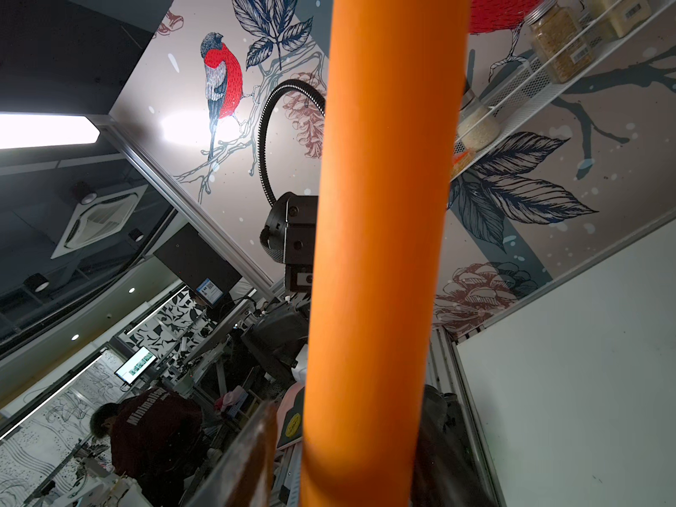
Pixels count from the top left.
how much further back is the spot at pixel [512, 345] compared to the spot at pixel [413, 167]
51.7 centimeters
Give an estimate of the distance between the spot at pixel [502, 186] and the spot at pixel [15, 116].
93.6 centimeters
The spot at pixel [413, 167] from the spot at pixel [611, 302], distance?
63.6 centimeters
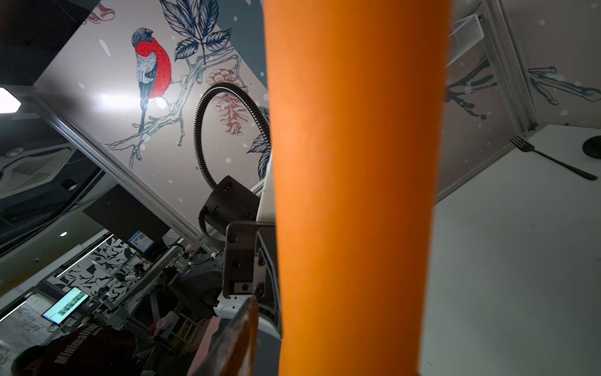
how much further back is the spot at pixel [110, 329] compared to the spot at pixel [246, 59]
145.2 centimeters
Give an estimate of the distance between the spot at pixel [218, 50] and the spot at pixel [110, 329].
271.6 centimeters
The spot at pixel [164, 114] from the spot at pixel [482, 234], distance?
87.0 centimeters
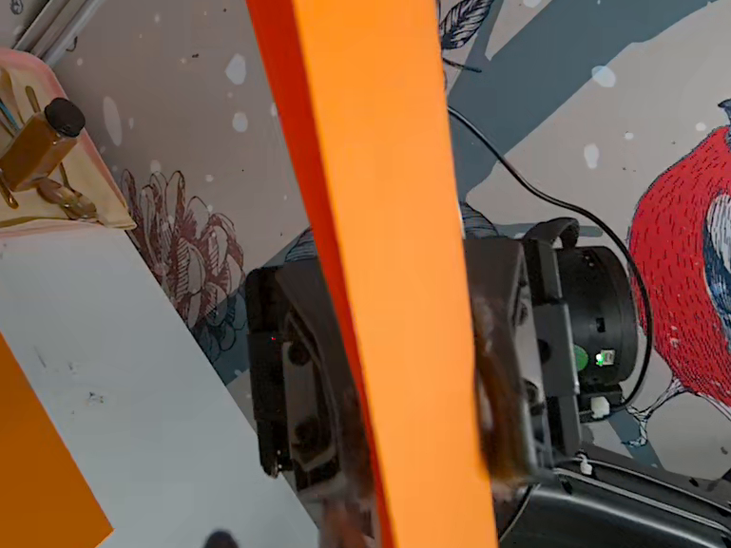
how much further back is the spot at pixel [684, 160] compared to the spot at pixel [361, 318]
55.7 centimeters
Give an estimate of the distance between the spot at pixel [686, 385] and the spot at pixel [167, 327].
56.5 centimeters
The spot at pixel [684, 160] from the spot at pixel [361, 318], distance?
64.7 centimeters
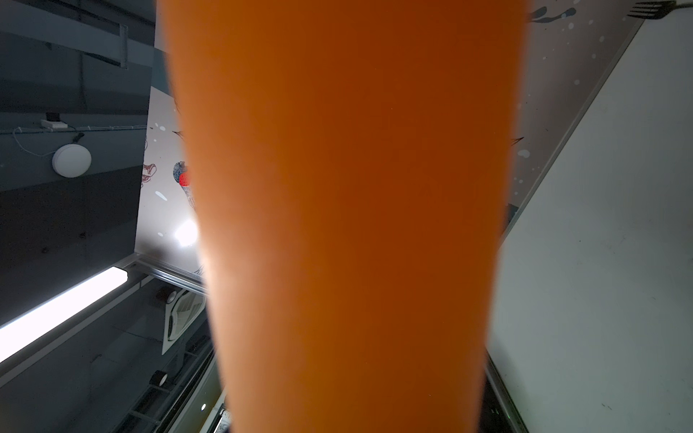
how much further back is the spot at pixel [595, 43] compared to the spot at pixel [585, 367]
18.0 centimeters
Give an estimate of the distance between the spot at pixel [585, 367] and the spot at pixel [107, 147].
297.0 centimeters
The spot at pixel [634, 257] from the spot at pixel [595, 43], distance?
45.4 centimeters
